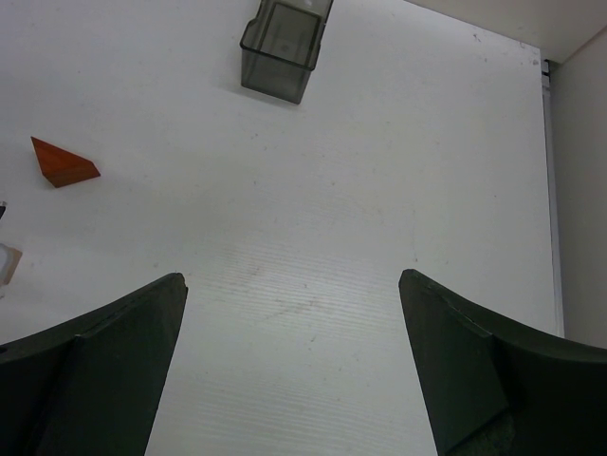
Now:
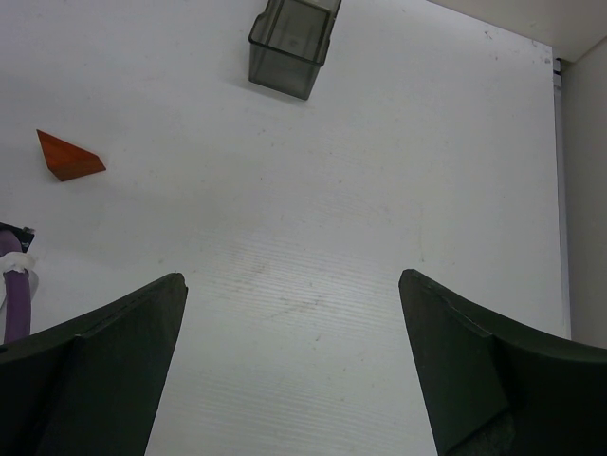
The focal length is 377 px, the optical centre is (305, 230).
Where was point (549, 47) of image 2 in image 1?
[537, 49]
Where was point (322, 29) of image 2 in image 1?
[313, 35]
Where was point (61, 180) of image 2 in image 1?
[55, 186]
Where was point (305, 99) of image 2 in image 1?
[297, 103]
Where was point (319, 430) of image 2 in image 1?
[315, 431]
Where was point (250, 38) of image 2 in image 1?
[242, 44]
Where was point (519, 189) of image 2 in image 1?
[510, 188]
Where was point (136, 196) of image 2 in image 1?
[130, 201]
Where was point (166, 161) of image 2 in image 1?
[160, 166]
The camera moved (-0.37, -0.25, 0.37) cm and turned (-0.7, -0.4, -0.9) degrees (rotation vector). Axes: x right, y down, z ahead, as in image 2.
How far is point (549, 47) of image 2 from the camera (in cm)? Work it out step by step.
Same point in image 1: (537, 49)
Lens distortion: small
With the camera's turn undone = (537, 49) rotated by (0.7, 0.4, 0.9) degrees = (545, 46)
Parallax in x = 545 - 549 = -4 px, too small to triangulate
Depth ≈ 55.5 cm
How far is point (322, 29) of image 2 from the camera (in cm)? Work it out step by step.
Same point in image 1: (313, 35)
Lens distortion: small
With the camera's turn undone = (313, 35) rotated by (0.7, 0.4, 0.9) degrees = (319, 29)
Parallax in x = 319 - 322 = -3 px, too small to triangulate
Depth ≈ 45.2 cm
